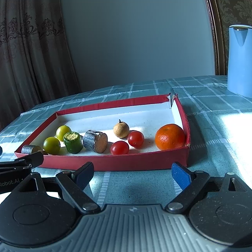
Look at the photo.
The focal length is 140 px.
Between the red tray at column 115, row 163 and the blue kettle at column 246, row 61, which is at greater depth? the blue kettle
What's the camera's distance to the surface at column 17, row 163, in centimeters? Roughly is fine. 12 cm
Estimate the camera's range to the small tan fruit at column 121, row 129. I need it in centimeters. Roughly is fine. 25 cm
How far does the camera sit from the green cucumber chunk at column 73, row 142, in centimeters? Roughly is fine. 24 cm
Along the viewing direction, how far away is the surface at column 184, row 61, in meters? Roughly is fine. 0.92 m
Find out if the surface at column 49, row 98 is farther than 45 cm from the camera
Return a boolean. true
